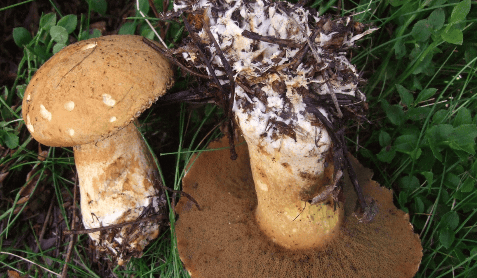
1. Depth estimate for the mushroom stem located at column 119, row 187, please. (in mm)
320 mm
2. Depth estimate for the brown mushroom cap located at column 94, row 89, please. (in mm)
268 mm
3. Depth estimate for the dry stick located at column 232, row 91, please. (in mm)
252 mm
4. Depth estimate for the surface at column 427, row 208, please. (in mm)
345 mm
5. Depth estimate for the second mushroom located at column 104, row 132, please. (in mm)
272 mm
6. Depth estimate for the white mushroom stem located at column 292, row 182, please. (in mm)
276 mm
